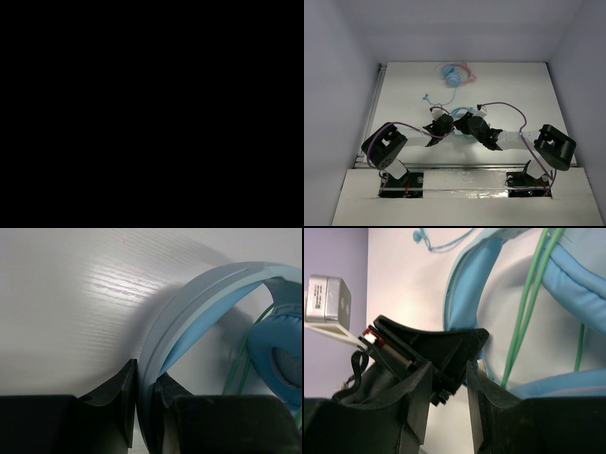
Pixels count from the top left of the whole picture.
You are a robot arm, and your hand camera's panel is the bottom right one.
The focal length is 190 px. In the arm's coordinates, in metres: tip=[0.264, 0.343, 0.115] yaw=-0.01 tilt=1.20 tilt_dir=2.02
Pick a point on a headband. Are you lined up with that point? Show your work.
Headband: at (467, 289)
Spot straight below the gripper: (508, 365)
Gap right in the picture: about -0.005 m
Gap up in the picture: about 0.072 m
Picture right, in the arm's axes = (cos(yaw), sin(yaw)) = (cos(-0.01), sin(-0.01)) = (1.000, -0.010)
Picture up, in the arm's axes = (-sin(yaw), cos(yaw)) = (0.010, 1.000)
Move = gap right * picture right + gap up * picture up = -0.005 * (1.000, -0.010) + 0.072 * (0.010, 1.000) = (-0.004, 0.072) m
Goal = tip + move = (0.264, 0.343) + (-0.004, 0.072) = (0.260, 0.415) m
Distance to move = sqrt((-0.004)^2 + 0.072^2) = 0.072 m
Lined up (within 0.02 m)? 0.072 >= 0.02, so no
